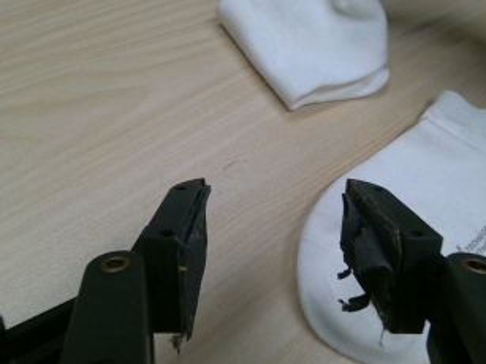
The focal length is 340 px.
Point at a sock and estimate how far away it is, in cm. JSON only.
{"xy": [311, 43], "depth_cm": 19.7}
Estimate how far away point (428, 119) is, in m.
0.187
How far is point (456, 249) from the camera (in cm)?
15.6
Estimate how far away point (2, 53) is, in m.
0.170
